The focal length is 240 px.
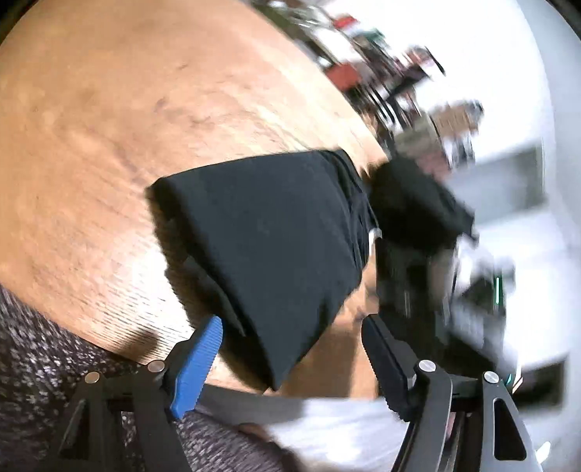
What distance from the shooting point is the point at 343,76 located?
214.2 centimetres

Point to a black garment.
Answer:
(279, 237)

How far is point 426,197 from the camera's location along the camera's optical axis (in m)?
0.449

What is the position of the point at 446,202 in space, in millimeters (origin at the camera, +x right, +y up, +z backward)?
(353, 83, -459)

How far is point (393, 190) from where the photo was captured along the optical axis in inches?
18.65

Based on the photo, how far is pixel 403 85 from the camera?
1.942 meters

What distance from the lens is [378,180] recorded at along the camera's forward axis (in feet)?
1.662

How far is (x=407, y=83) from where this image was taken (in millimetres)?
1904

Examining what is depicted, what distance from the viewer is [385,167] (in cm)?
50.0

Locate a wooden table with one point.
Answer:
[99,143]

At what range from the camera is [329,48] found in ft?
7.033

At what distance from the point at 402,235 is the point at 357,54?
2694 mm

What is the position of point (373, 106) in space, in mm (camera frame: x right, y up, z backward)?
(953, 1527, -2375)

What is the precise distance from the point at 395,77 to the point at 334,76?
0.665 meters
